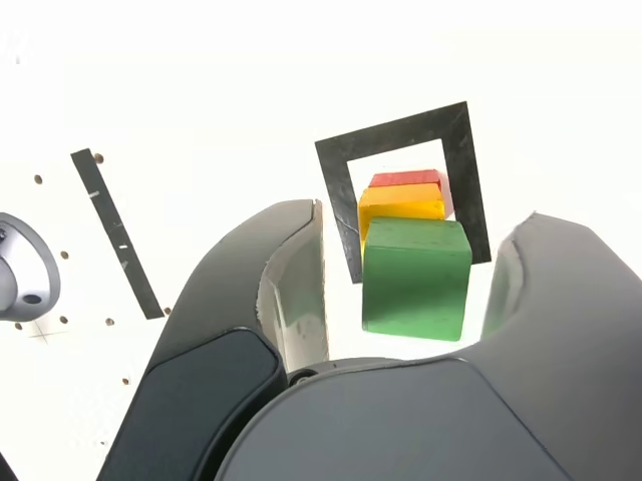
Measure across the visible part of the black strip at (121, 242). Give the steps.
Physical size: about 14.9 cm
Endpoints: (79, 151), (156, 318)
Apparent size = sqrt((156 - 79)^2 + (318 - 151)^2) = 184 px
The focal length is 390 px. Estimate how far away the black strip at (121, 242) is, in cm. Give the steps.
Depth = focal length * physical size / apparent size = 390 * 14.9 / 184 = 31.6 cm
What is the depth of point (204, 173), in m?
0.286
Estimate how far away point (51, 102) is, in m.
0.291
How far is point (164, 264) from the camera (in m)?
0.320
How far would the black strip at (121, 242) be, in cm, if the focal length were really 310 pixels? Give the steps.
Depth = focal length * physical size / apparent size = 310 * 14.9 / 184 = 25.1 cm
